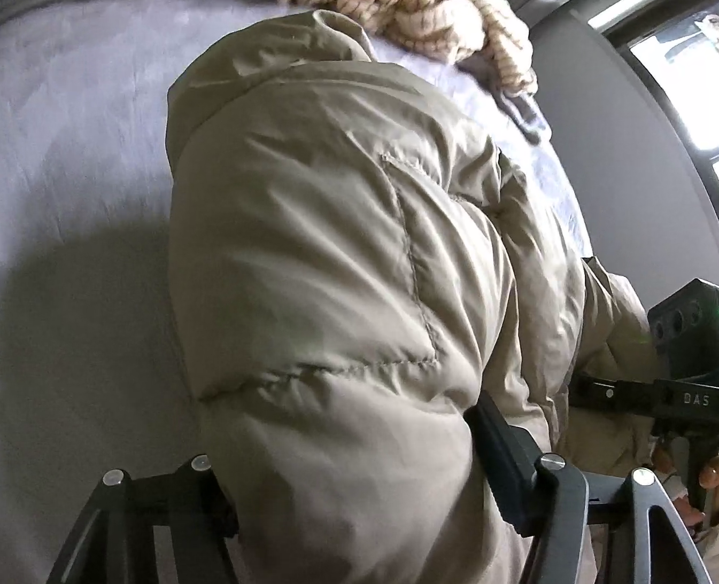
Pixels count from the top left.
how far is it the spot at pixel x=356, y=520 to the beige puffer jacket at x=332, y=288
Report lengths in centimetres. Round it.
about 5 cm

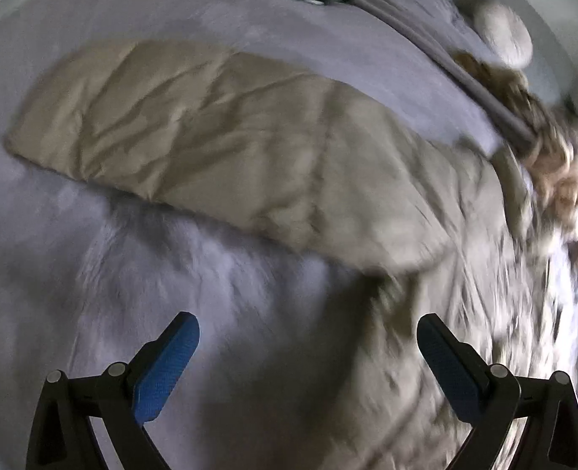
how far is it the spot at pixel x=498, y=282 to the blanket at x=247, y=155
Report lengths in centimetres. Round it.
about 32 cm

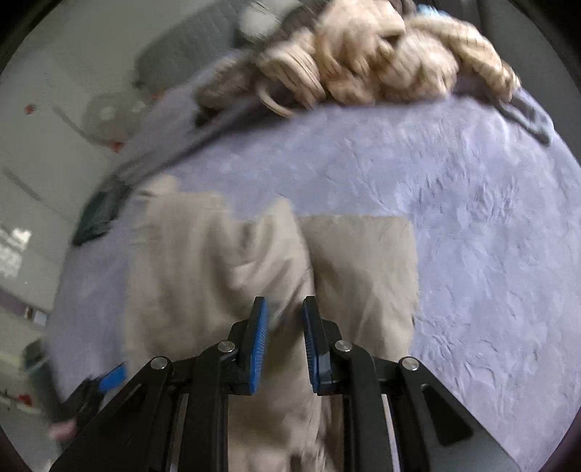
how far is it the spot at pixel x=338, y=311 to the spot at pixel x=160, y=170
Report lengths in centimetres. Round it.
about 60 cm

